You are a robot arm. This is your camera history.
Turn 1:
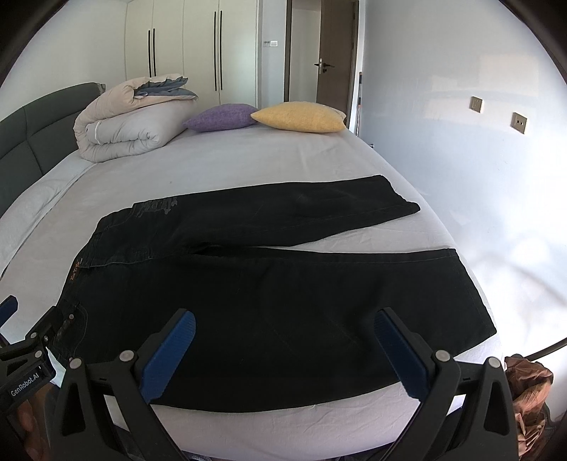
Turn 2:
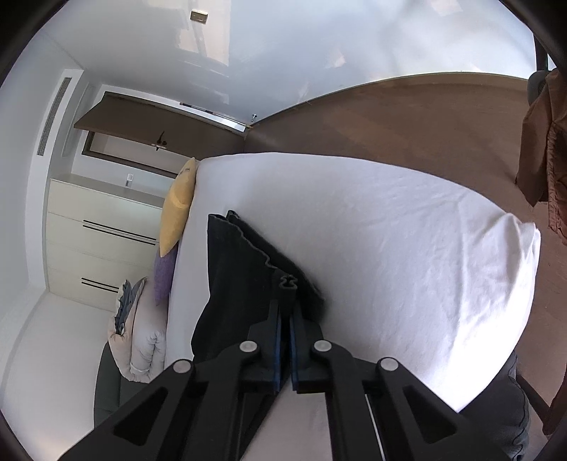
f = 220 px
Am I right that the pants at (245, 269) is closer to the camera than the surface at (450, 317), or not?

no

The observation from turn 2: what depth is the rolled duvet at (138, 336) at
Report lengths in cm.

101.8

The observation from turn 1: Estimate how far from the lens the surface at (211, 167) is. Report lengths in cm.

65.9

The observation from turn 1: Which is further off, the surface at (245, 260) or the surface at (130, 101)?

surface at (130, 101)

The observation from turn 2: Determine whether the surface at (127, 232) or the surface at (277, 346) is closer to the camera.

surface at (277, 346)

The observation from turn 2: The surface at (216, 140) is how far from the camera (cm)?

221.9

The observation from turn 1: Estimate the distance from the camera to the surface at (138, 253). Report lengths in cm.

33.2

